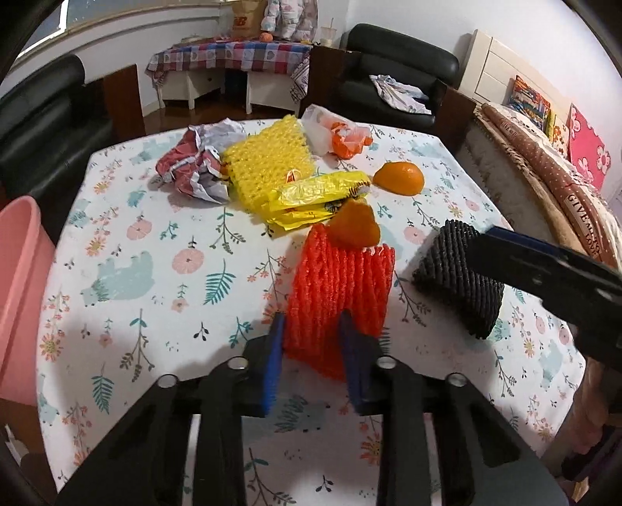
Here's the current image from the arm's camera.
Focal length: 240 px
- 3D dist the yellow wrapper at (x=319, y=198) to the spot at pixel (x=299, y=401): 0.137 metres.
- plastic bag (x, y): (x=334, y=132)
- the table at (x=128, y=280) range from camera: 0.129 metres.
